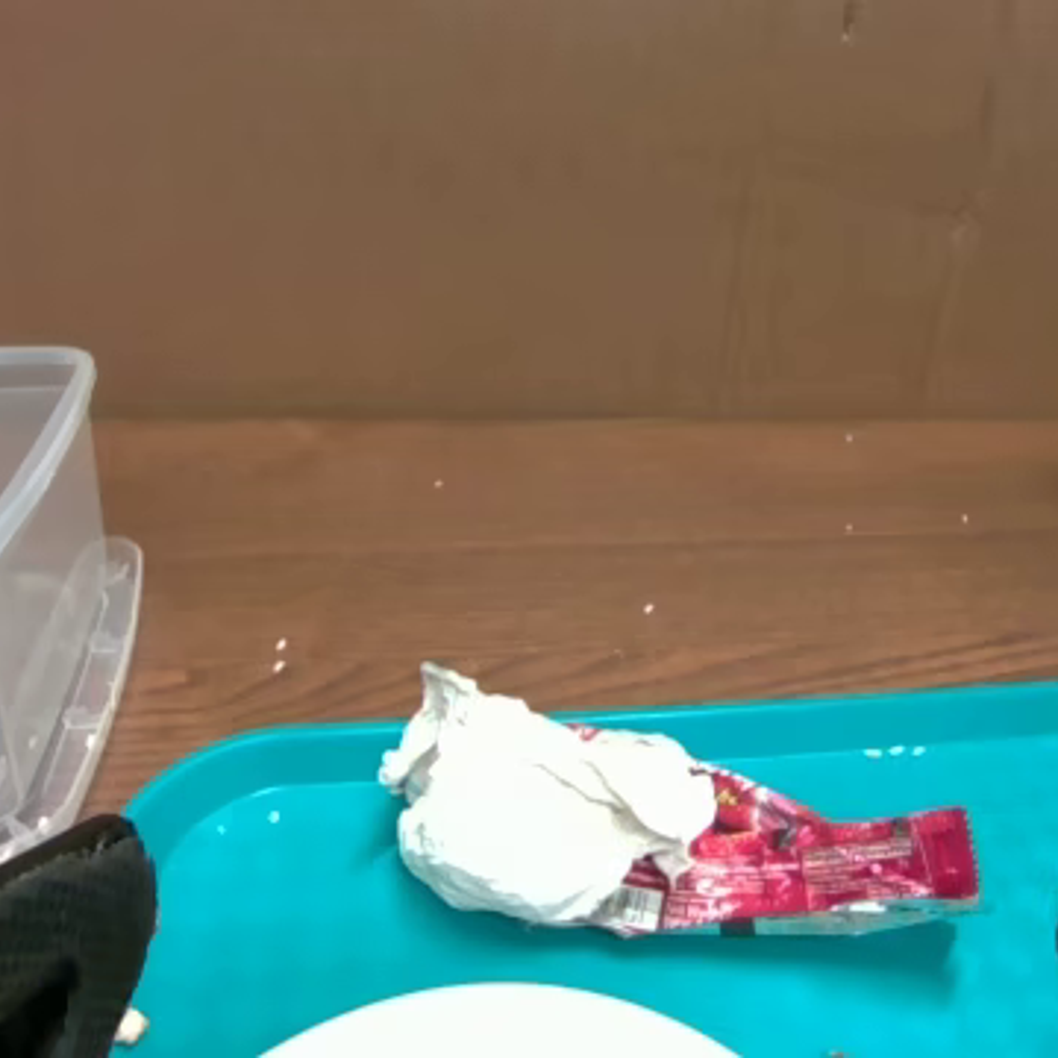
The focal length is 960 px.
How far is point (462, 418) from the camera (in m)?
0.610
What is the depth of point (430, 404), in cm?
60.7
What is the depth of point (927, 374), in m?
0.650
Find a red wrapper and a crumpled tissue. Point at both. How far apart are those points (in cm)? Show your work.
Red wrapper: pixel (830, 862), depth ≈ 28.0 cm
Crumpled tissue: pixel (536, 809), depth ≈ 27.2 cm
Gap in the image plane ≈ 8.7 cm
Depth gap = 28.0 - 27.2 = 0.8 cm
Straight-line distance = sqrt(gap in the image plane^2 + depth gap^2) = sqrt(8.7^2 + 0.8^2) = 8.7 cm
